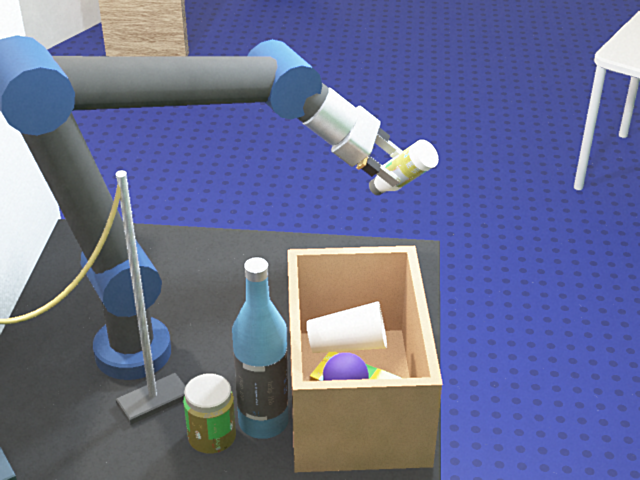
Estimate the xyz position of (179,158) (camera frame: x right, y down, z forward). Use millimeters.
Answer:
(-463, -269, 3304)

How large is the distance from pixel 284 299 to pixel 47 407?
436 millimetres

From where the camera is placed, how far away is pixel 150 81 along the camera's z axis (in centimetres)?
137.7

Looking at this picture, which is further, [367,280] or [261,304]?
[367,280]

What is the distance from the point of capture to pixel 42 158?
1.319 m

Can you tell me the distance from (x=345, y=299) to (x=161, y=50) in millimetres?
2445

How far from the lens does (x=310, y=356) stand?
1619mm

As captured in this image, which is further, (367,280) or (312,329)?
(367,280)

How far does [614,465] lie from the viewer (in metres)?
2.293

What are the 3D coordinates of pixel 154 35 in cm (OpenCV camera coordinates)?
(-62.7, -77.5, 379.4)

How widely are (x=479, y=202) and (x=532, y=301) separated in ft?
1.553

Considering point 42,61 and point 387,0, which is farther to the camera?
point 387,0

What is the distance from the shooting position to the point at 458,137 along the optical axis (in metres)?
3.410

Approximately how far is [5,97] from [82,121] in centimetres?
232.7

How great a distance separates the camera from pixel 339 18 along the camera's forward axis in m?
4.142

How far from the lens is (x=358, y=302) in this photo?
1.626 meters

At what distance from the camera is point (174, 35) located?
3786 mm
